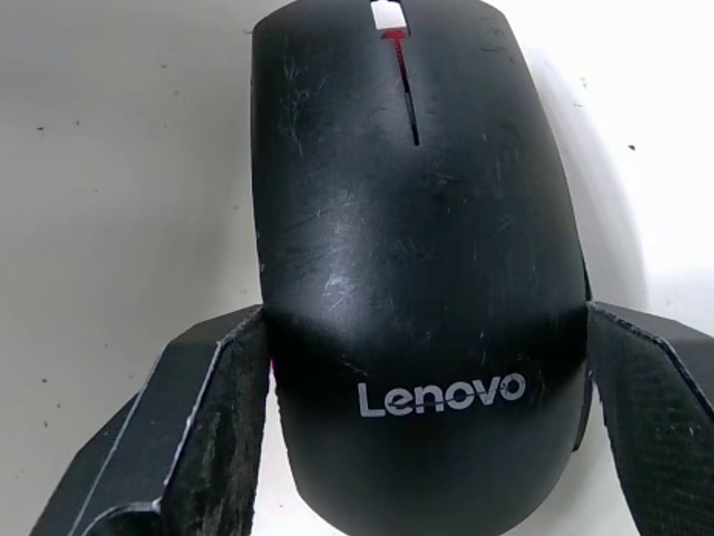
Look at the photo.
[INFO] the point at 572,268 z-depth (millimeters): 99
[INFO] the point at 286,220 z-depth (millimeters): 99
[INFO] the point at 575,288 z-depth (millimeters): 97
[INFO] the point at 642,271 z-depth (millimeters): 127
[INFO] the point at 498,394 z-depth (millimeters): 85
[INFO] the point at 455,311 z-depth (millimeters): 87
